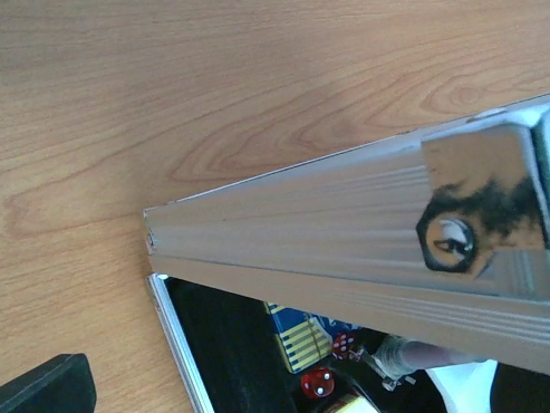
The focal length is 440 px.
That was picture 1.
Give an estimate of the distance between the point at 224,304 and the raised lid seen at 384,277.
0.199 m
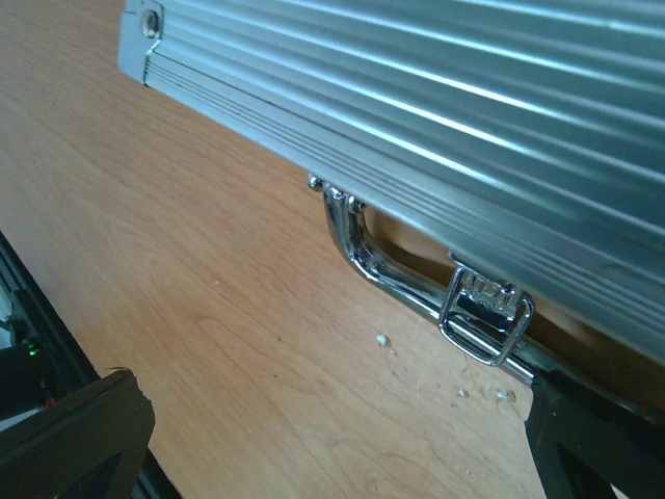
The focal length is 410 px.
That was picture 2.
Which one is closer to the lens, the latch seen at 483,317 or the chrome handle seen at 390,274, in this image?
the latch
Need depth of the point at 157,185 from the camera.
0.223 m
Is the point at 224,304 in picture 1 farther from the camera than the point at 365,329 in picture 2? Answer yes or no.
yes
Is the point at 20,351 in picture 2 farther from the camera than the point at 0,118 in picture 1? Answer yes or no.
yes
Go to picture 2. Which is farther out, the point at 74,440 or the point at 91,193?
the point at 91,193
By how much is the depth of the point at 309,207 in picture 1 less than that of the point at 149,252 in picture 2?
0.152 m
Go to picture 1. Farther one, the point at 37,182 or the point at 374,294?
the point at 37,182
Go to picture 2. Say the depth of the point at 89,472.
0.078 m
